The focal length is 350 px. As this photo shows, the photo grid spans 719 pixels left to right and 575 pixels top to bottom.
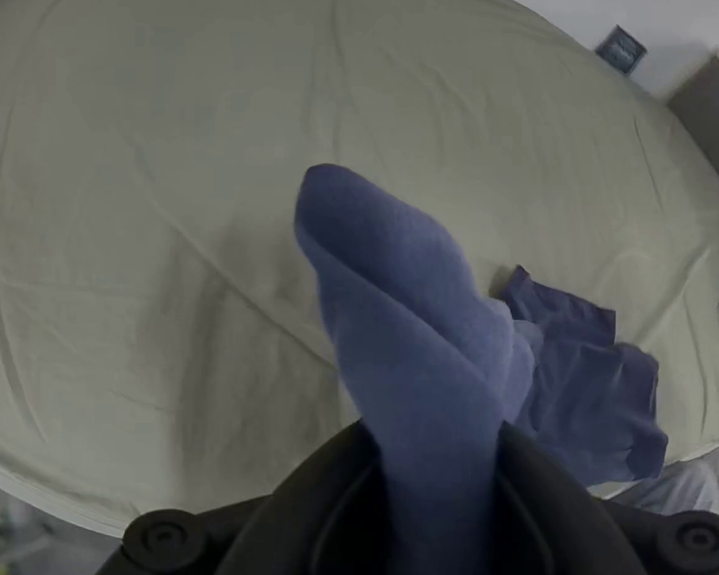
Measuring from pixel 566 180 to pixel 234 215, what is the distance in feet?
1.350

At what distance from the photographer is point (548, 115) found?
0.459m

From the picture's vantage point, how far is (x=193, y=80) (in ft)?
0.989

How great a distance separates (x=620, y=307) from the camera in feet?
1.153

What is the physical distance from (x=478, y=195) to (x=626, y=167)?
1.318ft

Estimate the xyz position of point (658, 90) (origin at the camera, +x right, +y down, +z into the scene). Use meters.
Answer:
(1.145, -0.766, 0.873)

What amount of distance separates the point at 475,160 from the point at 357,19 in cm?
28.5

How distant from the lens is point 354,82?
35.6cm

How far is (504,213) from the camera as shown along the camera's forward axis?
346 millimetres

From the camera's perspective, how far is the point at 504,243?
0.331 meters

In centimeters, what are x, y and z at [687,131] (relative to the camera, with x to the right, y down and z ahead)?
(108.5, -51.2, 73.9)

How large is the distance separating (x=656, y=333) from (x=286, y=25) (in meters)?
0.644

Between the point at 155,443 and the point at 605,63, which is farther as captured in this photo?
the point at 605,63

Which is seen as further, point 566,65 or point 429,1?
point 566,65

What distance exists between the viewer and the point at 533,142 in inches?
16.24

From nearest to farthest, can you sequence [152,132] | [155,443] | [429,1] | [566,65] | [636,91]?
1. [155,443]
2. [152,132]
3. [429,1]
4. [566,65]
5. [636,91]

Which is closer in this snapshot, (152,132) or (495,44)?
(152,132)

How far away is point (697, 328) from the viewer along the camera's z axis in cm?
39.3

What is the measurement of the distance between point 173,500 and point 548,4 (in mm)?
1358

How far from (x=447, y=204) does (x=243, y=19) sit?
1.157 ft

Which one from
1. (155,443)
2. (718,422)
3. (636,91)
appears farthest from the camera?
(636,91)

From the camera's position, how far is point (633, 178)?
0.480 meters

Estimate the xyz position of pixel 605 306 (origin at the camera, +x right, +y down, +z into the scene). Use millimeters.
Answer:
(284, 30, 343)
